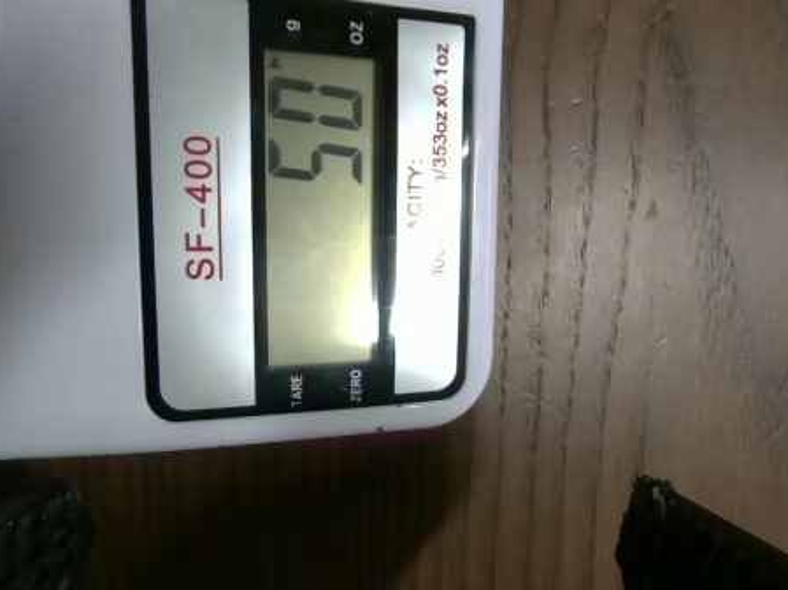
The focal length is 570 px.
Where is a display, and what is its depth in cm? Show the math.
Location: (316, 85)
Edges: (318, 54), (322, 361)
Apparent size = sqrt((322 - 318)**2 + (361 - 54)**2) = 307 px
Physical size ~ 5.1 cm
Distance from the camera = focal length * physical size / apparent size = 570 * 5.1 / 307 = 9.5 cm
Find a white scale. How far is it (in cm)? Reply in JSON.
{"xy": [195, 280], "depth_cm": 9.1}
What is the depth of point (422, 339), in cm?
10.4
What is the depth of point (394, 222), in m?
0.100
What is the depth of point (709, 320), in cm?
13.2
